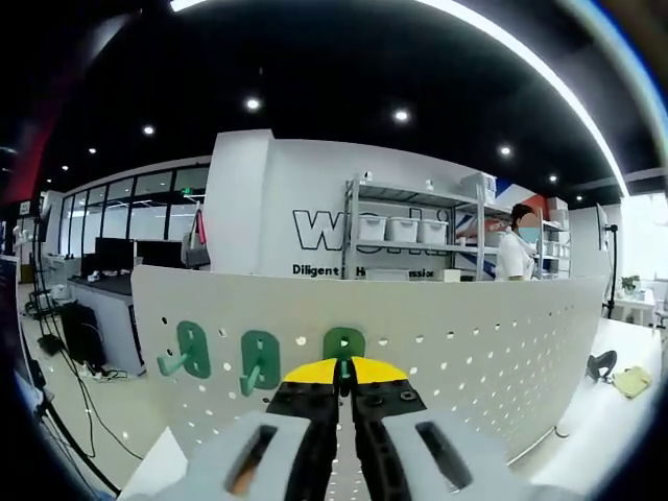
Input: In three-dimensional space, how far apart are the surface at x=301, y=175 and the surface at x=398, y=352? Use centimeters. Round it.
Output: Estimated: 266 centimeters.
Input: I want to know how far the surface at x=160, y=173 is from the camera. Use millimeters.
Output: 2679 millimeters, roughly.
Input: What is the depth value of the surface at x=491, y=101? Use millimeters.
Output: 1663 millimeters, roughly.
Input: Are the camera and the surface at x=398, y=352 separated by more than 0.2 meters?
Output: no
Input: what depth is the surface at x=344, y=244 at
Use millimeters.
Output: Maybe 2589 millimeters.
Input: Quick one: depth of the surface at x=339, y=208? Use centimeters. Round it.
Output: 259 centimeters, roughly.
